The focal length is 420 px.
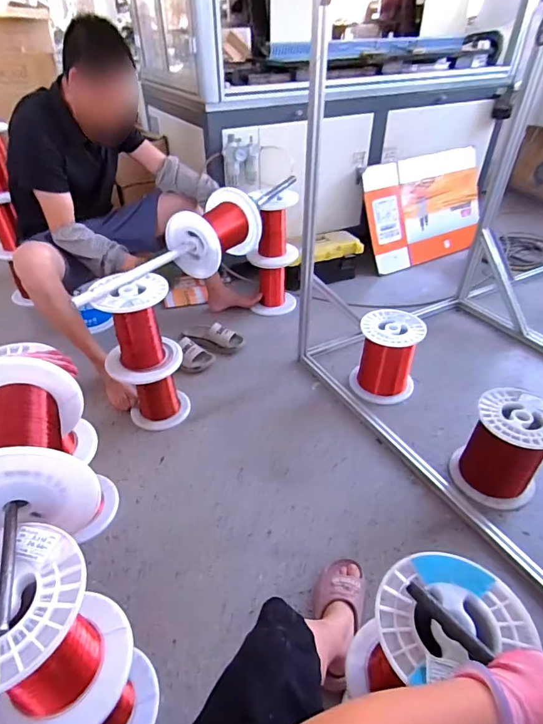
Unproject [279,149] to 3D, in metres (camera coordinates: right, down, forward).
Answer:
(0.025, -0.816, 1.708)

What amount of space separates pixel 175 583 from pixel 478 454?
80.2cm

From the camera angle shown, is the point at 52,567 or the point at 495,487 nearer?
the point at 52,567

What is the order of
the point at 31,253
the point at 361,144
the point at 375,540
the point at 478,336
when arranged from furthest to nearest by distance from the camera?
the point at 361,144, the point at 478,336, the point at 31,253, the point at 375,540

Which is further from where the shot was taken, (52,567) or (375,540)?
(375,540)

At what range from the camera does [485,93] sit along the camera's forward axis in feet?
6.813

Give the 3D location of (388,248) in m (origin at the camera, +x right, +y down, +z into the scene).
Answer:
(0.547, -0.520, 2.042)

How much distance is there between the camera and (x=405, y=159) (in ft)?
6.685

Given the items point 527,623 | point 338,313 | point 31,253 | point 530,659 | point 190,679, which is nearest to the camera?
point 530,659

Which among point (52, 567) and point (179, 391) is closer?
point (52, 567)

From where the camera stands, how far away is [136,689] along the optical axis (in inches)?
28.41

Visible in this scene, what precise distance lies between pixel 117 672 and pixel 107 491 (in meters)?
0.543

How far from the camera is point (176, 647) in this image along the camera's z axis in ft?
2.612

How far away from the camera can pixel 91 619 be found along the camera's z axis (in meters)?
0.625

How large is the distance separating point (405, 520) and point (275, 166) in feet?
4.564

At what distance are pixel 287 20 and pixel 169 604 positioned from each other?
2028 mm

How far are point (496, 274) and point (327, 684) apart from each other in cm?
147.7

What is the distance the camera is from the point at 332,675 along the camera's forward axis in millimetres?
704

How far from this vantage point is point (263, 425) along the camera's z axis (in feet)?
4.224

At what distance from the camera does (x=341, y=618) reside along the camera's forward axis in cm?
76.8

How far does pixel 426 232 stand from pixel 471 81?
0.661m

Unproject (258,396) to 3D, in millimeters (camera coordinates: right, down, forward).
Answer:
(-46, 120, 1371)

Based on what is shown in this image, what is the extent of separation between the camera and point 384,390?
1360 mm
